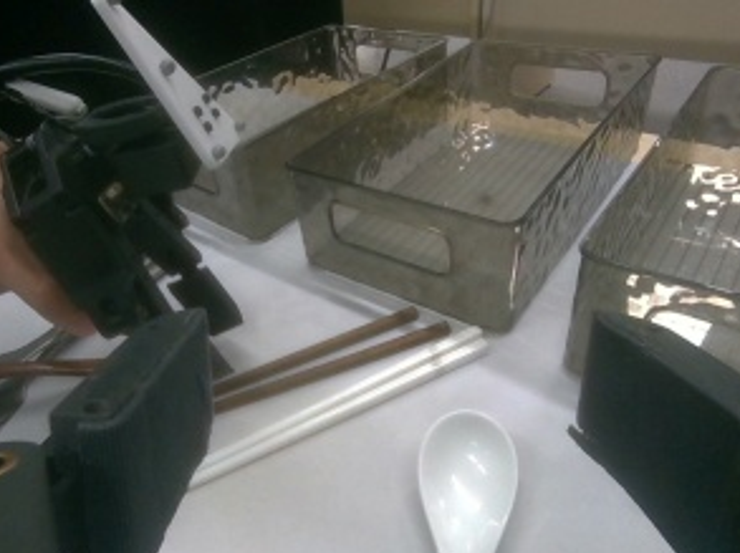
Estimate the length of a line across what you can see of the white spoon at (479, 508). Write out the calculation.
Physical size: about 3.5 cm
Edge pixels: (425, 508), (511, 508)
Size in the image = 511 - 425 = 86 px
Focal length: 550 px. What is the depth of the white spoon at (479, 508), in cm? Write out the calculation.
Distance from the camera = focal length * physical size / size in the image = 550 * 3.5 / 86 = 22.4 cm
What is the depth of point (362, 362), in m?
0.310
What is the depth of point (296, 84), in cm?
57.4
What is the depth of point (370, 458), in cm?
26.5
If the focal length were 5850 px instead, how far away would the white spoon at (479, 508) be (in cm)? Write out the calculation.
Distance from the camera = focal length * physical size / size in the image = 5850 * 3.5 / 86 = 238.1 cm
